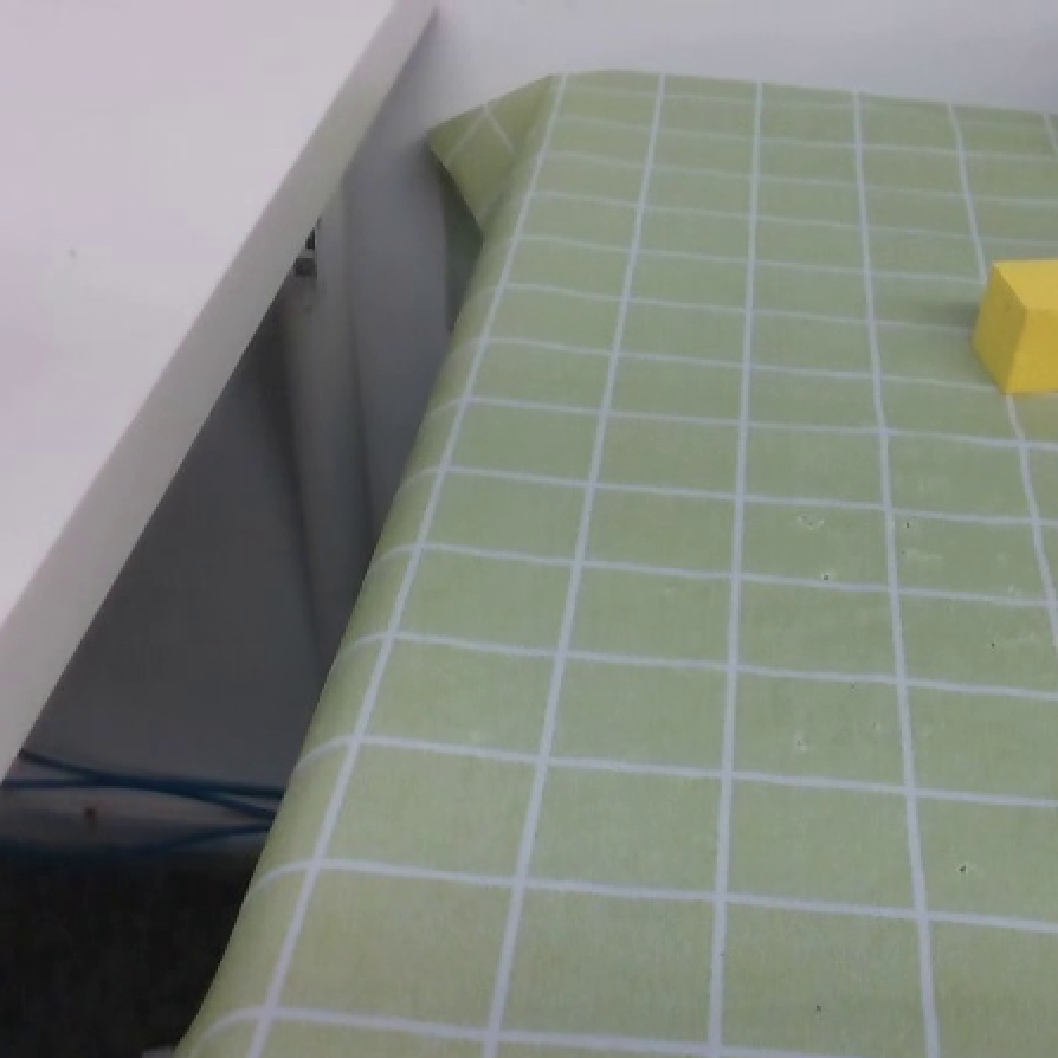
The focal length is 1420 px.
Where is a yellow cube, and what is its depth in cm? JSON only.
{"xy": [1044, 320], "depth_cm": 52.5}
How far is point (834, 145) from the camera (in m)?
0.72
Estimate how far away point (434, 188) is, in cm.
84.0
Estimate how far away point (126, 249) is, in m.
0.50
